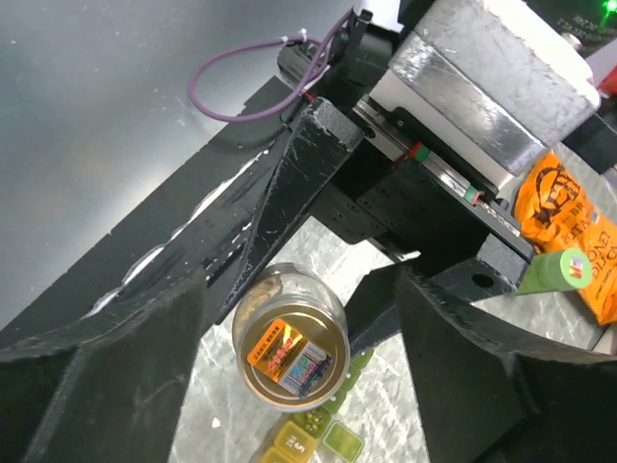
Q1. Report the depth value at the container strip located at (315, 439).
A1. 41 centimeters.

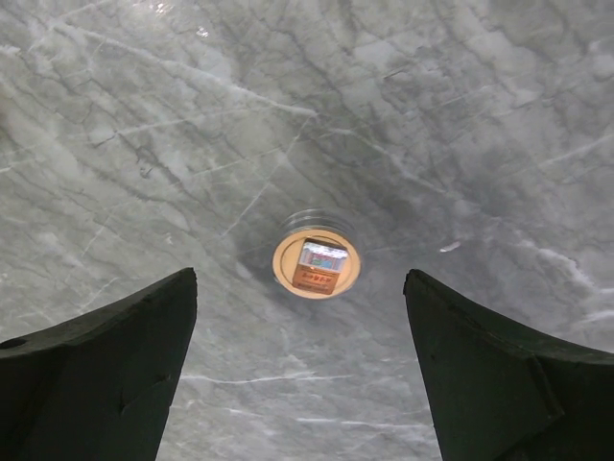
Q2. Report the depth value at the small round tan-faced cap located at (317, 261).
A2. 16 centimeters.

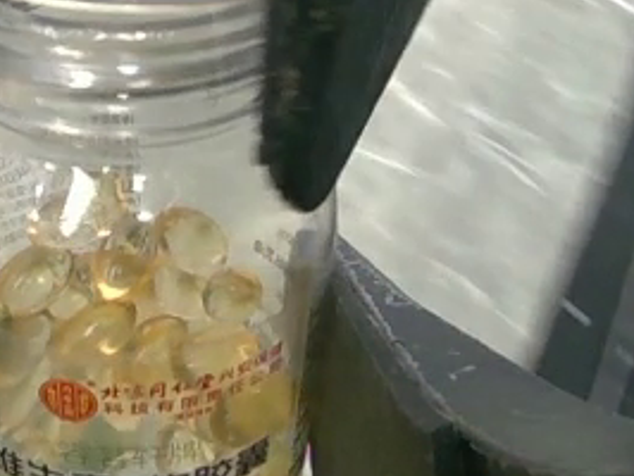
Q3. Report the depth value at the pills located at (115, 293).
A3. 10 centimeters.

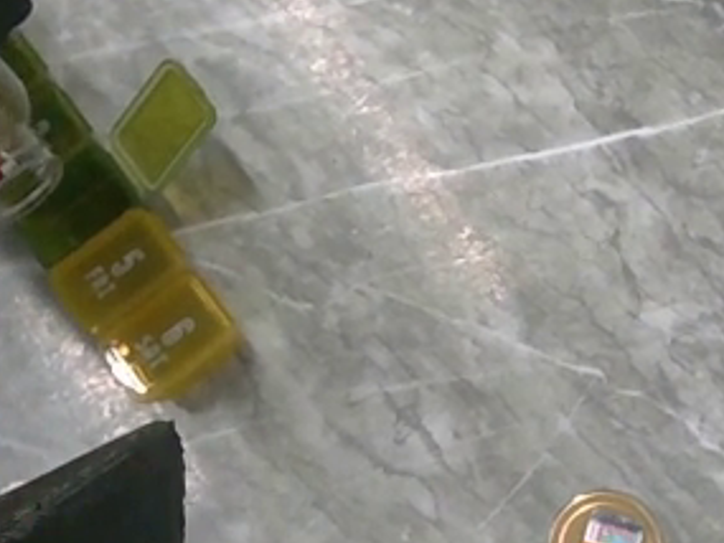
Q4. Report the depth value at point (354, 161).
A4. 37 centimeters.

